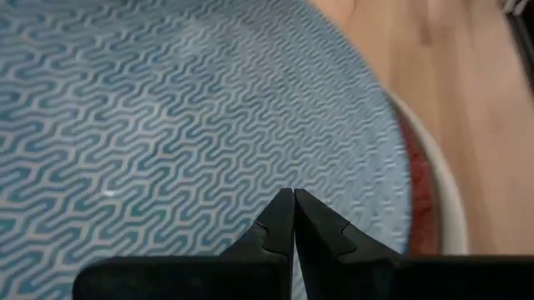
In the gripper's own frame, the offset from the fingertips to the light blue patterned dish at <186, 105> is 48 mm left, 34 mm up and 25 mm forward.
